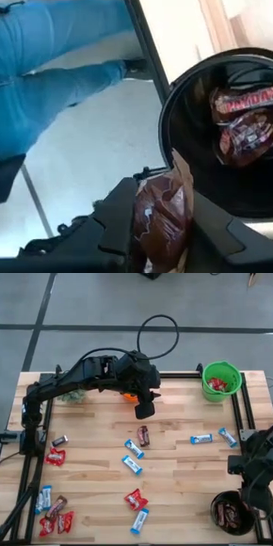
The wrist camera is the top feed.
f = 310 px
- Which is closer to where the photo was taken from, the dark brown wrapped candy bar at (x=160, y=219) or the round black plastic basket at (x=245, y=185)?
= dark brown wrapped candy bar
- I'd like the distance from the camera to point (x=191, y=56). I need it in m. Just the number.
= 0.37
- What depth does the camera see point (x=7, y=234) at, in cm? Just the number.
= 251
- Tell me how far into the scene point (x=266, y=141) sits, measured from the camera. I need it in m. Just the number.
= 0.31
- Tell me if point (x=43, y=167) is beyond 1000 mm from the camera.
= yes
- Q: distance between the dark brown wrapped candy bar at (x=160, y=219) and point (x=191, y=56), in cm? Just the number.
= 32
